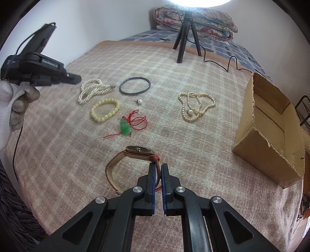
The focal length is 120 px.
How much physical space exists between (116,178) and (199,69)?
34.3 centimetres

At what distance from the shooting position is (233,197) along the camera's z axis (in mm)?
126

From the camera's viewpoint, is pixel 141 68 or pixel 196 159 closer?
pixel 196 159

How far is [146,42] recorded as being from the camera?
44.1 cm

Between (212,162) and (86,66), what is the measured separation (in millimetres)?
479

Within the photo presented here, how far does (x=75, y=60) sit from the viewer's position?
389 millimetres

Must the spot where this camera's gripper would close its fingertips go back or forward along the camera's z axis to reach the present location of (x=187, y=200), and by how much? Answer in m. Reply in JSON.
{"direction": "back", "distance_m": 0.064}

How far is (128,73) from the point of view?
0.28m

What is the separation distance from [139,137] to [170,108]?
0.251 ft

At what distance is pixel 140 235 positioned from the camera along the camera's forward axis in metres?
0.11

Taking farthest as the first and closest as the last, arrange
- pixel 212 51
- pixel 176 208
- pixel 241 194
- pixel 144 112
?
pixel 212 51, pixel 144 112, pixel 241 194, pixel 176 208

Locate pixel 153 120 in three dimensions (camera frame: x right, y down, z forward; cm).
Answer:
(-0.5, -2.3, 19.5)

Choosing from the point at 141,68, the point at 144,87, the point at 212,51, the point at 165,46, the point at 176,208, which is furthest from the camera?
the point at 212,51

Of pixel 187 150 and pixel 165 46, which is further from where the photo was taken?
pixel 165 46

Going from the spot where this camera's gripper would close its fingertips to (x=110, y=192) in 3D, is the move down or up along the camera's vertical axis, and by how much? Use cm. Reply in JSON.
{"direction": "down", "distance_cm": 3.9}

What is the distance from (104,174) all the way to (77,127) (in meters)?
0.11

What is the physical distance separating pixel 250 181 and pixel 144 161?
174mm

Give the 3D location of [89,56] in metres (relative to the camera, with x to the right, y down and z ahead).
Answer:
(-0.299, -0.352, 0.389)

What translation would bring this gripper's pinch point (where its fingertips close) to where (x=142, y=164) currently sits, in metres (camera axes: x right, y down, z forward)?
(-0.020, 0.003, 0.029)

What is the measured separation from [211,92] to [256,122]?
126 millimetres

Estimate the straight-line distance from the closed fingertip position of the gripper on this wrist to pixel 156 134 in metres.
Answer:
0.07

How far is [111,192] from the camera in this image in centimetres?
13.6

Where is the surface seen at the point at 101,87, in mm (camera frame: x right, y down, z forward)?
(-132, -114, 250)

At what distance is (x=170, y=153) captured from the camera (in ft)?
0.54

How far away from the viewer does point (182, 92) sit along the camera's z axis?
23.1cm

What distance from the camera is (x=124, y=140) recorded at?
17.6 cm

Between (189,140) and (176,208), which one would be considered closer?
(176,208)
